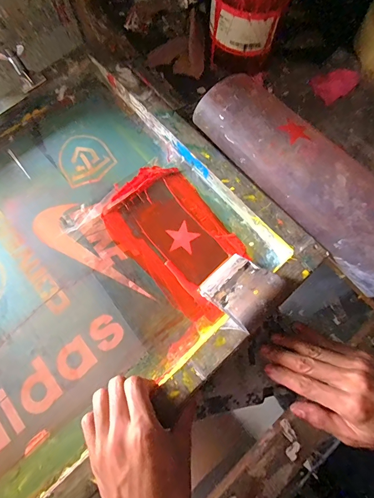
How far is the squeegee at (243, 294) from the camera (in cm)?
34.3
